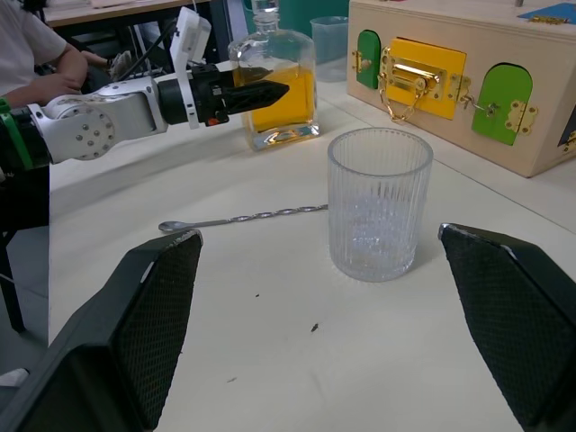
<question>Along the viewing direction, how far away is point (549,122)? A rough figure will do.</question>
<answer>31 cm</answer>
<question>Could you work out the distance between the person located at (36,63) and point (234,369)? A rough figure will do.</question>
<answer>117 cm</answer>
<question>Compute the depth of the person located at (36,63) in camera coordinates. A rough figure will do.</question>
<answer>101 cm</answer>
<question>Which sits in front relative to the camera, point (55,35) or point (311,315)?</question>
<answer>point (311,315)</answer>
<question>distance camera point (534,295)
A rough figure will do.</question>
<answer>7 cm</answer>
<question>Work out how far point (234,369) is from the camera's viewpoint. A rough figure will do.</question>
<answer>22 cm</answer>
<question>what is distance of point (360,187) to the camera
A rough figure will do.</question>
<answer>22 cm</answer>
